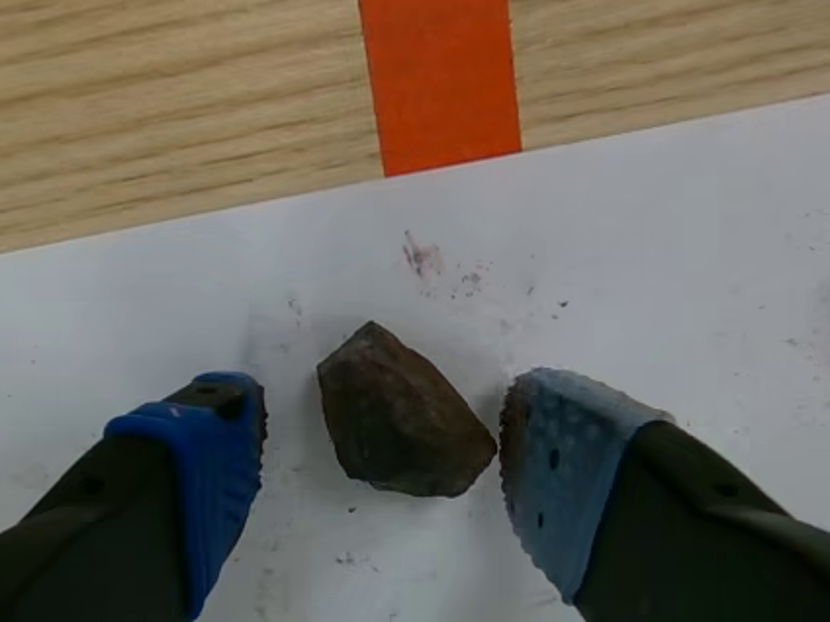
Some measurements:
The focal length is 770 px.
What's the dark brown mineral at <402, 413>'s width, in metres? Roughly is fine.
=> 0.03 metres.
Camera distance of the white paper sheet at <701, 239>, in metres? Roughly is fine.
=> 0.11 metres.
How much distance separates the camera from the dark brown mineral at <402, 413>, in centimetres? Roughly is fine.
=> 10 centimetres.
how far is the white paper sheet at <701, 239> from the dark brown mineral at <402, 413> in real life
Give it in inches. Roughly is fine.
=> 2 inches.
